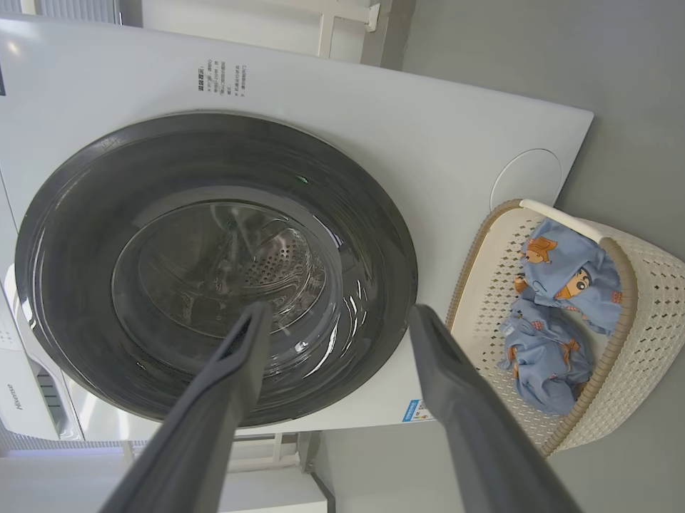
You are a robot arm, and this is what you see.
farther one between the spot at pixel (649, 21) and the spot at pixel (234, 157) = spot at pixel (649, 21)
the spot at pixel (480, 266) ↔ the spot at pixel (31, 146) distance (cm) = 54.7
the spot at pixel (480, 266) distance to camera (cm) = 50.9
